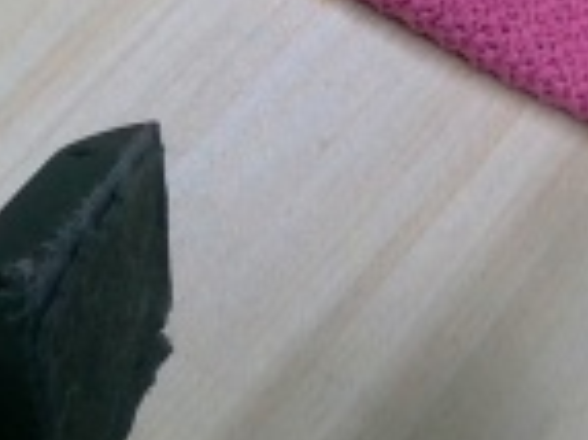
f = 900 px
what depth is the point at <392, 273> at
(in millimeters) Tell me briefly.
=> The z-distance from the camera to the point at <392, 273> is 144 millimeters.
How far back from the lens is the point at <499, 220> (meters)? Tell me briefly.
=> The camera is separated from the point at <499, 220> by 0.147 meters.
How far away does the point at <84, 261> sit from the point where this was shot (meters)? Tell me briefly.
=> In this image, the depth of the point at <84, 261> is roughly 0.078 meters.
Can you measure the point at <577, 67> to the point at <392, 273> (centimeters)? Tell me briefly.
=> The distance from the point at <577, 67> to the point at <392, 273> is 4.8 centimeters.
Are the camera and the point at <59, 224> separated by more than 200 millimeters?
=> No
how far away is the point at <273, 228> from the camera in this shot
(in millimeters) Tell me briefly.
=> In this image, the depth of the point at <273, 228> is roughly 147 millimeters.
